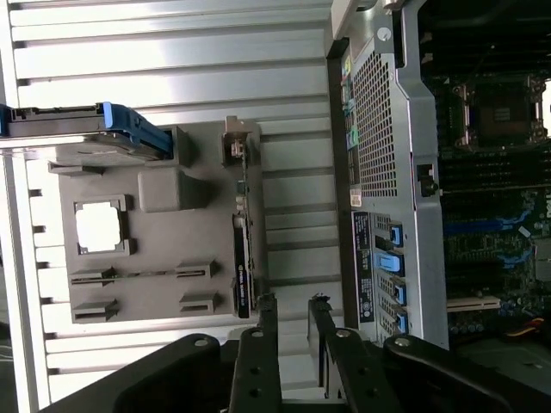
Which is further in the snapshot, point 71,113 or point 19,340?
point 19,340

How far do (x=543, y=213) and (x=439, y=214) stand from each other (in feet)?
0.798

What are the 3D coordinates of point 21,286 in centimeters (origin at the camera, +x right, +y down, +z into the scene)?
(-28.1, 8.5, 37.3)

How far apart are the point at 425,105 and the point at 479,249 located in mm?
227

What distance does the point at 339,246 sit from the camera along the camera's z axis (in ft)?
1.178

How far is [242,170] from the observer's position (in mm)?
363

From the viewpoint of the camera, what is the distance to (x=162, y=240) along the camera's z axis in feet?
1.190

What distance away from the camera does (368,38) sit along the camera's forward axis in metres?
0.270

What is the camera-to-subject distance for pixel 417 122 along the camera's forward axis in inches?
7.96

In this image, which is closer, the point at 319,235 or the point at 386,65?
the point at 386,65

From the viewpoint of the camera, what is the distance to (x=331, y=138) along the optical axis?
1.163ft

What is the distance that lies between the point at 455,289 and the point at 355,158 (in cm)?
17.8

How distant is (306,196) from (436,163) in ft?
0.585

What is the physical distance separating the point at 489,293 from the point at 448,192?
4.95 inches

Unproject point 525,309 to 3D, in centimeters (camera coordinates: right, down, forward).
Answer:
(27.1, 10.7, 36.2)

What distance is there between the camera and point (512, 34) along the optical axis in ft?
1.140

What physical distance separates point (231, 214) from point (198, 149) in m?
0.078

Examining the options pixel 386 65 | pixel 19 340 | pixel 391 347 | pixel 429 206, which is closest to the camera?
pixel 391 347

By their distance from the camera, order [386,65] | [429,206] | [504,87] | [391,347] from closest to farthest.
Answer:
[391,347], [429,206], [386,65], [504,87]

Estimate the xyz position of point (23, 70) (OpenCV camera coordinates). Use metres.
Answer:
(-0.273, -0.152, 0.365)

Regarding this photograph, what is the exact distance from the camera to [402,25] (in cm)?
21.6

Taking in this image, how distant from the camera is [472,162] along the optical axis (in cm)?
35.1

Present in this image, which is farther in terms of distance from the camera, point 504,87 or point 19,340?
point 19,340
